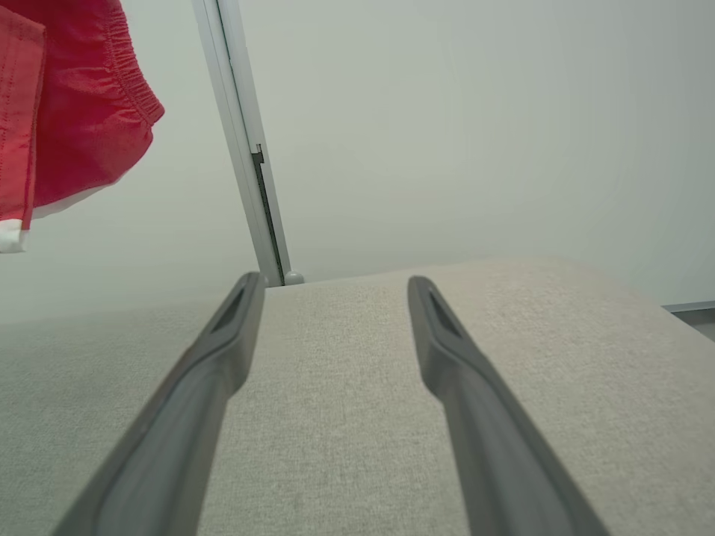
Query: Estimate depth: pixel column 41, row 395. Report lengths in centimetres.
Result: 29.8 centimetres from the camera.
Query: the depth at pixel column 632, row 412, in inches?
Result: 9.5 inches or so.
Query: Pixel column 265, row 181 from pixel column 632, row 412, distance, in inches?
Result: Best guess: 23.9 inches.
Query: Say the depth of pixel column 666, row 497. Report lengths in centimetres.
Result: The depth is 19.1 centimetres.
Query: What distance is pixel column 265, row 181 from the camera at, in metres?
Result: 0.665 metres, roughly.
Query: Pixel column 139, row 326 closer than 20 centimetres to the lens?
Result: No.
